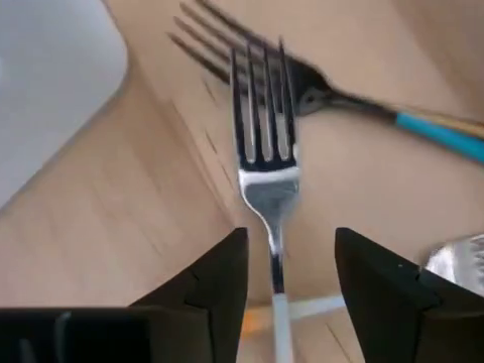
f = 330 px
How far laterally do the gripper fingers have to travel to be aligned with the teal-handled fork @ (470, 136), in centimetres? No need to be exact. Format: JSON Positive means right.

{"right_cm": 7}

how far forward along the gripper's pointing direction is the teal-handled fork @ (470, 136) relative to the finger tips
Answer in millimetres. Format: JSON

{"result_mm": 36}

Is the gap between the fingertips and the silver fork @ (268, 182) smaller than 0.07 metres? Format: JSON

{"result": true}

